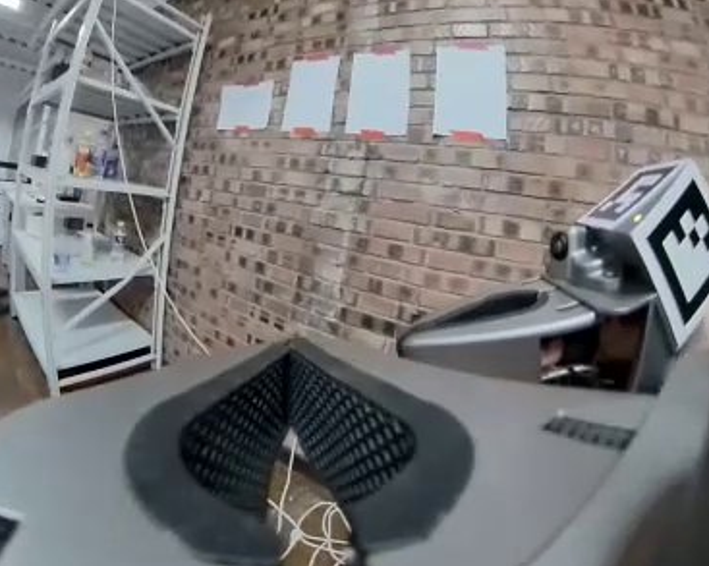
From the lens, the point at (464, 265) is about 848 mm away.
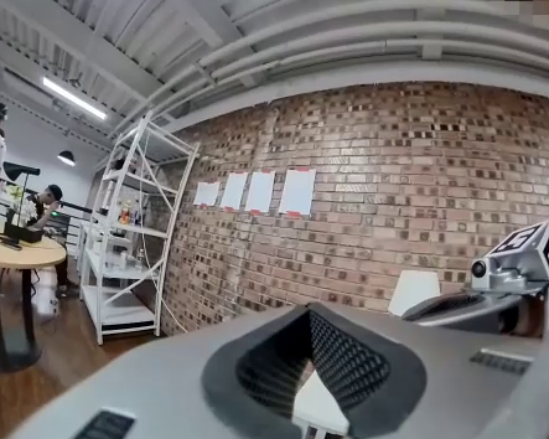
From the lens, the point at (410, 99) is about 873 mm away.
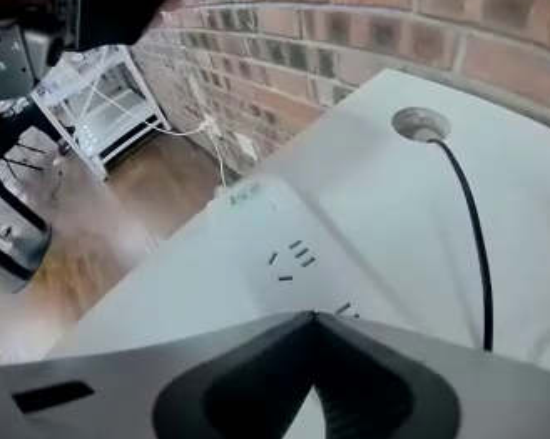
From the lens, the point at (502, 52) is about 154 mm away.
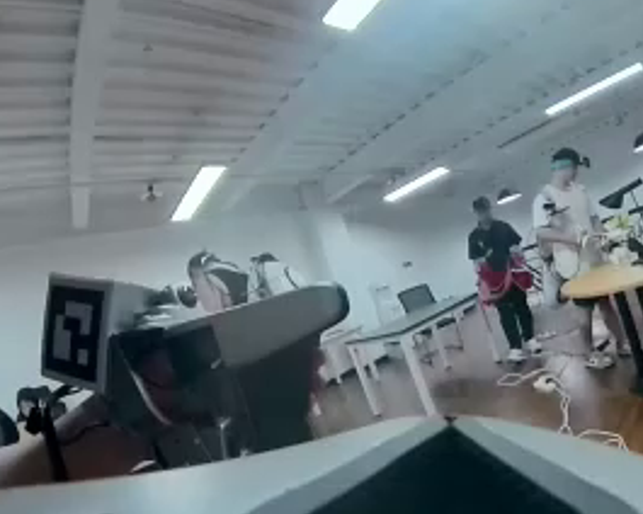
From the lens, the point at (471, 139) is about 4493 mm away.
